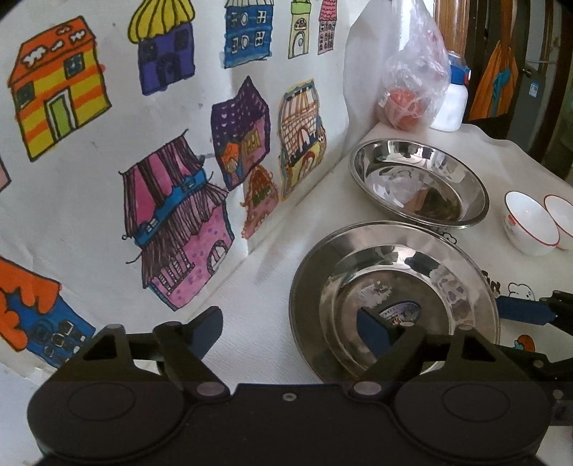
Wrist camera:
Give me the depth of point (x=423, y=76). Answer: Around 32.1cm
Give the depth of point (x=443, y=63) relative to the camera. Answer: Around 29.7cm
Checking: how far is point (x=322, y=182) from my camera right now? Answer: Around 28.7cm
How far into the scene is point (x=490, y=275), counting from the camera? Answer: Around 20.3cm
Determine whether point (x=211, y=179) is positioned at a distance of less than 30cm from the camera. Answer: Yes
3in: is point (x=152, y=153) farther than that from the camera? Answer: Yes
